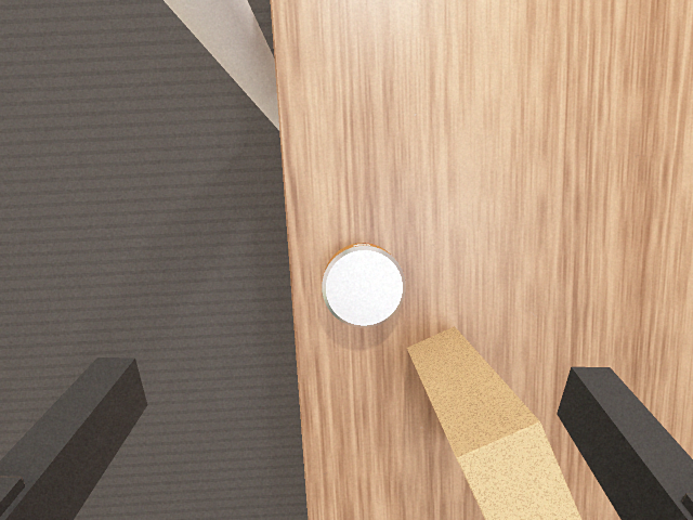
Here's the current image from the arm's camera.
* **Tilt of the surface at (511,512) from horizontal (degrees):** 0 deg
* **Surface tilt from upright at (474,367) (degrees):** 0 deg
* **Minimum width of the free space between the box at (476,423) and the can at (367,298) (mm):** 49 millimeters
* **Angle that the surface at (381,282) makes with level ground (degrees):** 0 deg
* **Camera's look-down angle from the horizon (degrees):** 81 deg
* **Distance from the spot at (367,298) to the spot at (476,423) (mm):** 157 millimeters
